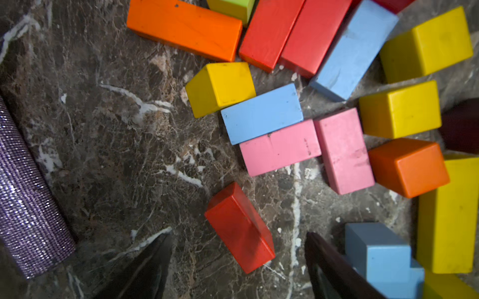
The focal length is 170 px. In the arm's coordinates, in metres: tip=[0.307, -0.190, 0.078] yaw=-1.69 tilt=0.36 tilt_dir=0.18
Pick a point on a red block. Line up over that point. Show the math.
Red block: at (275, 16)
Spot straight below the gripper: (240, 209)
Error right in the picture ~ 0.025 m
Error up in the picture ~ 0.133 m
Picture right, in the arm's axes = (cos(yaw), sin(yaw)) = (cos(-1.69), sin(-1.69)) = (-0.119, -0.993)
Picture up, in the arm's axes = (-sin(yaw), cos(yaw)) = (0.993, -0.119)
Move = error right * picture right + error up * picture up = 0.025 * (-0.119, -0.993) + 0.133 * (0.993, -0.119) = (0.129, -0.041) m
New position = tip + move = (0.307, -0.190) + (0.129, -0.041) = (0.436, -0.231) m
Length of the move = sqrt(0.129**2 + (-0.041)**2) = 0.135 m
Lined up before moving (within 0.02 m)? 0.135 >= 0.02, so no
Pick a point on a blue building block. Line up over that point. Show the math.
Blue building block: at (371, 22)
Spot straight below the gripper: (240, 209)
Error right in the picture ~ 0.092 m
Error up in the picture ~ 0.126 m
Picture right, in the arm's axes = (cos(yaw), sin(yaw)) = (cos(-1.69), sin(-1.69)) = (-0.119, -0.993)
Picture up, in the arm's axes = (-sin(yaw), cos(yaw)) = (0.993, -0.119)
Move = error right * picture right + error up * picture up = 0.092 * (-0.119, -0.993) + 0.126 * (0.993, -0.119) = (0.114, -0.106) m
New position = tip + move = (0.307, -0.190) + (0.114, -0.106) = (0.421, -0.296) m
Length of the move = sqrt(0.114**2 + (-0.106)**2) = 0.156 m
Lined up before moving (within 0.02 m)? 0.156 >= 0.02, so no
